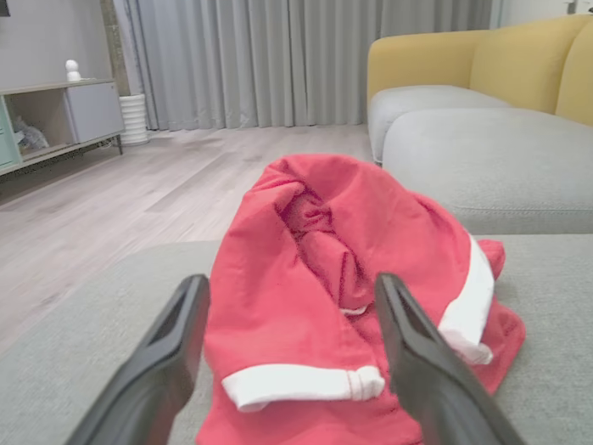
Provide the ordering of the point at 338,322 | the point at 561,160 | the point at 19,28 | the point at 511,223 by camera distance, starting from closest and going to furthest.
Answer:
the point at 338,322
the point at 511,223
the point at 561,160
the point at 19,28

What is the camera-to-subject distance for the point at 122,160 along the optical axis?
106.06 inches

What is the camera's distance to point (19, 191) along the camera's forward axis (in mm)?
2134

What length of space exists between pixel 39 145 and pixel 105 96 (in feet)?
1.814

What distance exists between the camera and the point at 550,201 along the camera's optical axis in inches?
25.60

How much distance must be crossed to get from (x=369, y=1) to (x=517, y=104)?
198.8 centimetres

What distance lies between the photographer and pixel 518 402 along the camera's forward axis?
0.220m

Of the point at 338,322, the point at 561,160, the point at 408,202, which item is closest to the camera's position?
the point at 338,322

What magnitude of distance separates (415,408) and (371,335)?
158 mm

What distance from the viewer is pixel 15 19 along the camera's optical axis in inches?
93.33

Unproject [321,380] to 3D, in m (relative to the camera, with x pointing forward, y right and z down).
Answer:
(0.195, 0.012, 0.076)

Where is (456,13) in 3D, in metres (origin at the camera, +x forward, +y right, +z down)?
(3.314, 1.236, -1.611)

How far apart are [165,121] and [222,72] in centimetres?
69.6

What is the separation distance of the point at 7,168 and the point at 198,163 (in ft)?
3.188

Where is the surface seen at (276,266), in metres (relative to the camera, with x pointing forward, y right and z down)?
(0.266, -0.013, 0.028)

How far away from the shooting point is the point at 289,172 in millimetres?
296

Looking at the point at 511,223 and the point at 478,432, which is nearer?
the point at 478,432

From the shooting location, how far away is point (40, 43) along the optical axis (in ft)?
8.408

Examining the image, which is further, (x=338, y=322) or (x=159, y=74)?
(x=159, y=74)

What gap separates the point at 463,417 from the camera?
68 millimetres

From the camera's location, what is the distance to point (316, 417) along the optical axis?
19.4 cm

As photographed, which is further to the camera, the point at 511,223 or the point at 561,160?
the point at 561,160

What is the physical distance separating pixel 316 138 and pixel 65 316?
2.817 meters
